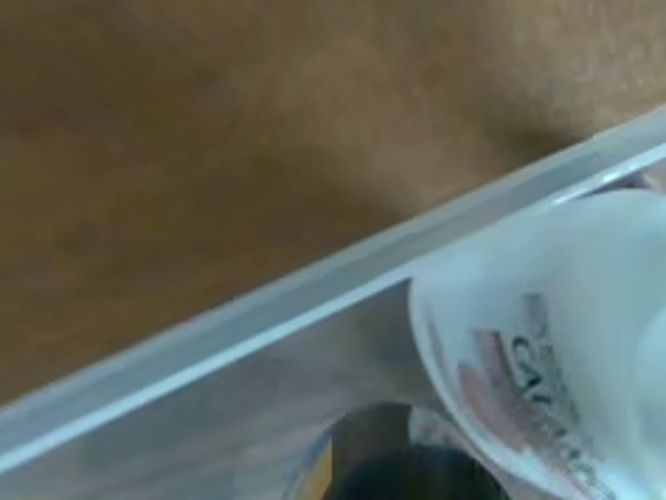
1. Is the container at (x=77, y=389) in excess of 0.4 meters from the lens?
no
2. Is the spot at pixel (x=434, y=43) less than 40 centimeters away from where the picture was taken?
yes
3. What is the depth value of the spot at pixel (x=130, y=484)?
Depth: 20.6 centimeters.
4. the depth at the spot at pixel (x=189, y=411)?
20.9 centimeters.
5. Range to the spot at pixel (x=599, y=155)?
The depth is 22.5 centimeters.
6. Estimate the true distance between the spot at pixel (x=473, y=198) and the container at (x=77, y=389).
I get 10.1 centimeters.
